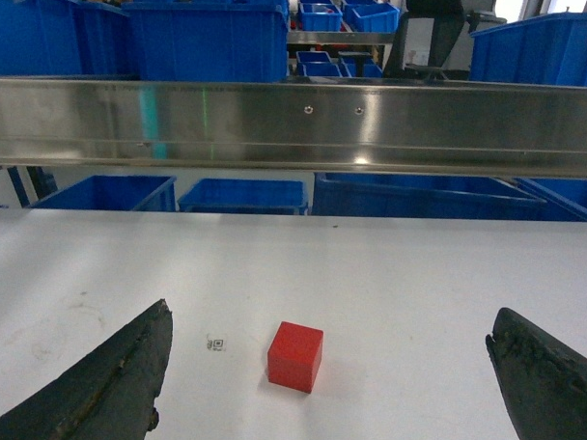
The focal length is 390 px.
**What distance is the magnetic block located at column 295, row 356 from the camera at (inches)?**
Somewhere near 11.2 in.

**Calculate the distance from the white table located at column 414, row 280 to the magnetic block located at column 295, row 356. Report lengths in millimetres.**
192 mm

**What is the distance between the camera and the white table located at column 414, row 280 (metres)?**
Roughly 0.421 m.

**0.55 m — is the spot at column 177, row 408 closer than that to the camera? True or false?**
True

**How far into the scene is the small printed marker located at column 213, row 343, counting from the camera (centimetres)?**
About 33.6 cm from the camera.

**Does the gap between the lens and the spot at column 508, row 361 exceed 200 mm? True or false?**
False

